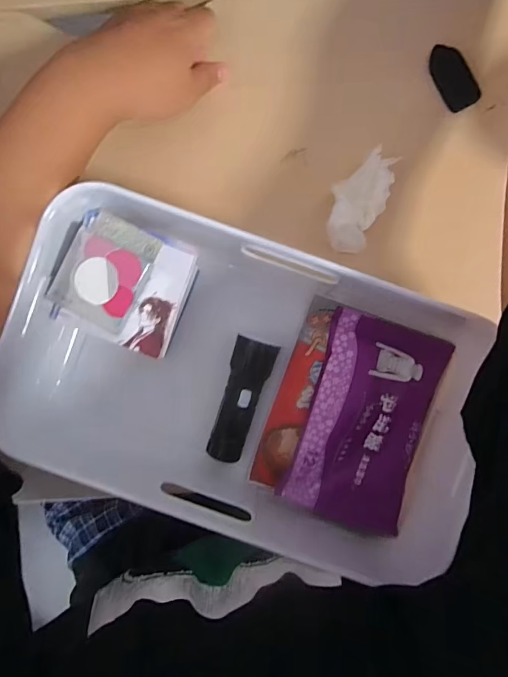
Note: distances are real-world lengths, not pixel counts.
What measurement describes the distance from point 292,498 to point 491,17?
1.323 ft

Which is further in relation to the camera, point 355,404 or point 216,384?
point 216,384

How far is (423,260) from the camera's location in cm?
32.9

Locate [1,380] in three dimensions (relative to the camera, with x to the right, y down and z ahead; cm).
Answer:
(-16.0, 2.7, 26.9)

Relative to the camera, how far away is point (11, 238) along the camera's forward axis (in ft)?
0.796

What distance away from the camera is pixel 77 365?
33.5 cm

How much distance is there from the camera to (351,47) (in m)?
0.334

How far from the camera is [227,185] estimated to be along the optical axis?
0.322 meters

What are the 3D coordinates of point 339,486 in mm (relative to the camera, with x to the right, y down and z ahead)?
(63, 110, 314)

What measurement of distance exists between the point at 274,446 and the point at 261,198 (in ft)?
0.640

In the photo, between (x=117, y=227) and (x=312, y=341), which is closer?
(x=117, y=227)

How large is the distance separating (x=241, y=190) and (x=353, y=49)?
14.4 centimetres

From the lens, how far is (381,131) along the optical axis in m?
0.337

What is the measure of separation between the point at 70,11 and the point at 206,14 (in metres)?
0.105

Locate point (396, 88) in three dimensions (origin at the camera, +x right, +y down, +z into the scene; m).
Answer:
(0.113, -0.199, 0.338)

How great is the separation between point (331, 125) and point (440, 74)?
0.091m

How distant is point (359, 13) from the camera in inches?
13.21

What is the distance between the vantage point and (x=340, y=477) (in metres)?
0.314

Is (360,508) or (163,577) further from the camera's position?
(360,508)

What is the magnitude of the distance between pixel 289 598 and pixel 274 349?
214 millimetres

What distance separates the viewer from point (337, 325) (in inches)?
12.54
